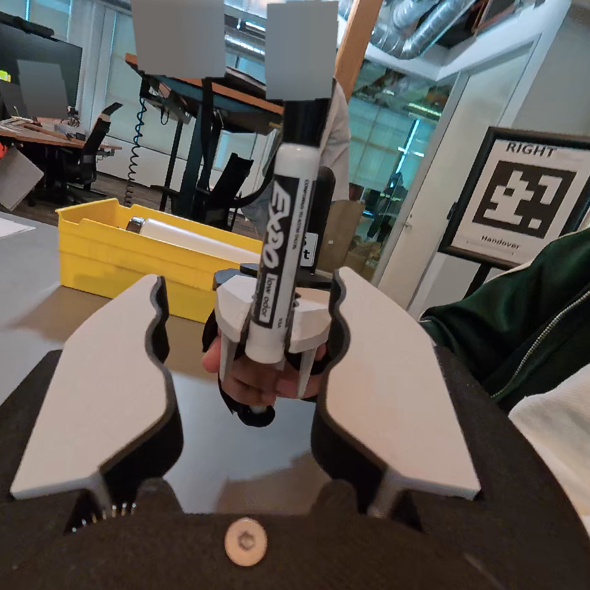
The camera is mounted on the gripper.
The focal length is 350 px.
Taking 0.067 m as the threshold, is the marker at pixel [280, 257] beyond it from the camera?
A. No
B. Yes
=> B. Yes
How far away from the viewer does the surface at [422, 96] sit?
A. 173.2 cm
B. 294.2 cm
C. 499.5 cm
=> C. 499.5 cm
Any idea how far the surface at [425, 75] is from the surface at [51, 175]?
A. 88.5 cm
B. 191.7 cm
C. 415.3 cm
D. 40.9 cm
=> C. 415.3 cm
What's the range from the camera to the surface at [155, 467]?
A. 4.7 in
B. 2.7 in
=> B. 2.7 in
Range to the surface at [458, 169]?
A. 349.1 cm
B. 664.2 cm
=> A. 349.1 cm
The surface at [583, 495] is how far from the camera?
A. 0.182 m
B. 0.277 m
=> B. 0.277 m
